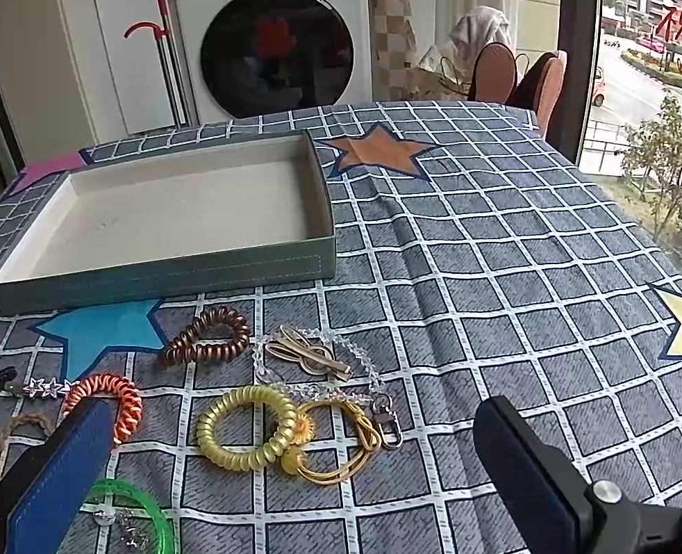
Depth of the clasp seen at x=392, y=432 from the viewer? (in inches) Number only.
8.6
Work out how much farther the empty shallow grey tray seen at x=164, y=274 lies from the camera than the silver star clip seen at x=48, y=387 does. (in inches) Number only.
2.2
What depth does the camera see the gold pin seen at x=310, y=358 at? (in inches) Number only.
9.9
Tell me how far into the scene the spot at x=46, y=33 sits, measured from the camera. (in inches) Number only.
30.7
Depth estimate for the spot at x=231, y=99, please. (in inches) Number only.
51.2
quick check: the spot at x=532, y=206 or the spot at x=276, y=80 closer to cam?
spot at x=532, y=206
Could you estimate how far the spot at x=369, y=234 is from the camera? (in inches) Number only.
13.8
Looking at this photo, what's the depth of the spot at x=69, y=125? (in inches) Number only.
38.1
